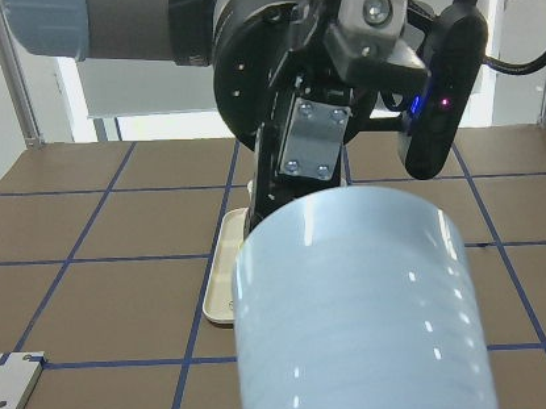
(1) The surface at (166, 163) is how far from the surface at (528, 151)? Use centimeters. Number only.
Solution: 77.5
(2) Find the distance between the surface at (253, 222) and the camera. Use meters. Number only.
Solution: 0.247
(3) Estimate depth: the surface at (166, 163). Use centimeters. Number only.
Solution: 134.3
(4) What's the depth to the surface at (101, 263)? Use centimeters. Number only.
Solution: 103.7
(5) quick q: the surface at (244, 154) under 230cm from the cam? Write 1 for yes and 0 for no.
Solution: 1
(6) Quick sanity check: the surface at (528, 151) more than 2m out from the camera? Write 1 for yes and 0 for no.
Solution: 0
